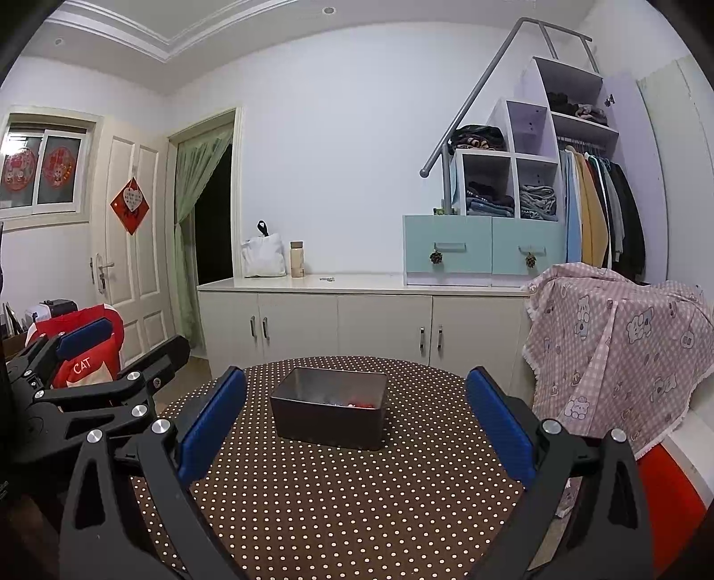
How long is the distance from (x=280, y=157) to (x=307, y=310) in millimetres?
997

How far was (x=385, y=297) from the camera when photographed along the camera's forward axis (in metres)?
1.041

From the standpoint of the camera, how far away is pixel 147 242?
5.355 feet

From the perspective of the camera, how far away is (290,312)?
3.747ft

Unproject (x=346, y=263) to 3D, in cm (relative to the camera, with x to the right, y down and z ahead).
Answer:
(-5.3, -15.8, 150.7)

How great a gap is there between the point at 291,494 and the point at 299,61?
6.883ft

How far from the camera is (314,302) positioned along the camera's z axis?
1.109 meters

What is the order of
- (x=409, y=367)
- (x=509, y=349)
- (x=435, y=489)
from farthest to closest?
(x=509, y=349), (x=409, y=367), (x=435, y=489)

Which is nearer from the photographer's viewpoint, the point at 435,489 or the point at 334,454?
the point at 435,489

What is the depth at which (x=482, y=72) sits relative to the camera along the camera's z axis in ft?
3.647

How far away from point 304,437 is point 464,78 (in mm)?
1788

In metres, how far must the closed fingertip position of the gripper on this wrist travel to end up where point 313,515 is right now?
0.197

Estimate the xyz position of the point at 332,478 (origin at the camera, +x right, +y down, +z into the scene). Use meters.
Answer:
(-0.026, 0.206, 0.254)

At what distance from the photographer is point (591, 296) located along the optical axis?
1.896ft

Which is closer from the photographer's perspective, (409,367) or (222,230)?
(409,367)

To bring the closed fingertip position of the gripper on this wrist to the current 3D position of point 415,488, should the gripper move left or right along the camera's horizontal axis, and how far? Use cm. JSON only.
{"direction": "right", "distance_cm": 6.1}

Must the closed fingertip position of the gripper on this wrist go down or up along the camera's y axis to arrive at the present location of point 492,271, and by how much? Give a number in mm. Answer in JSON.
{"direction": "up", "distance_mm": 121}

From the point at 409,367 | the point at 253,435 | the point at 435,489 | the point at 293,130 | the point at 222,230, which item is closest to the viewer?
the point at 435,489

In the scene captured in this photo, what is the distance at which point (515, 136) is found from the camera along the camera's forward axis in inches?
41.57

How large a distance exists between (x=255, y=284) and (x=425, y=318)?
0.804 metres

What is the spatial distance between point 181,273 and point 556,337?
8.440ft

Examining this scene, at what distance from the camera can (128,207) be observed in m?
1.376

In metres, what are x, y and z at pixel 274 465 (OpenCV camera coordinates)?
(-0.096, 0.205, 0.270)

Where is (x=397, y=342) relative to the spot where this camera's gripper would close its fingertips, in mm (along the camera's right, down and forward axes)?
(162, 160, 927)

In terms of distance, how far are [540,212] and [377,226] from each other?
0.827 metres

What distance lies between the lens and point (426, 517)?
0.627ft

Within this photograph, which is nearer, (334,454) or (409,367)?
(334,454)
